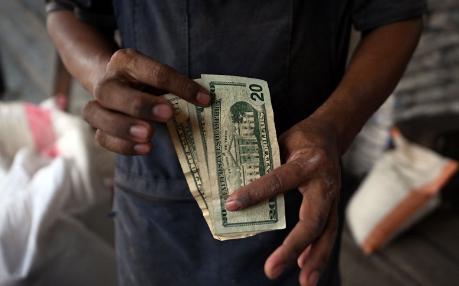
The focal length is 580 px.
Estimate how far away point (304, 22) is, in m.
0.576
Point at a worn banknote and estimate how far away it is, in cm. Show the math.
Location: (228, 153)
Edge pixels: (215, 75), (241, 236)
Span in pixels = sqrt((241 - 215)**2 + (236 - 75)**2) = 163 px
Physical span ~ 15.4 cm
Distance from the camera = focal length * physical span / span in pixels = 580 * 15.4 / 163 = 54.8 cm
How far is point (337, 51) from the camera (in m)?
0.614
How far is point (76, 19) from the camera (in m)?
0.638
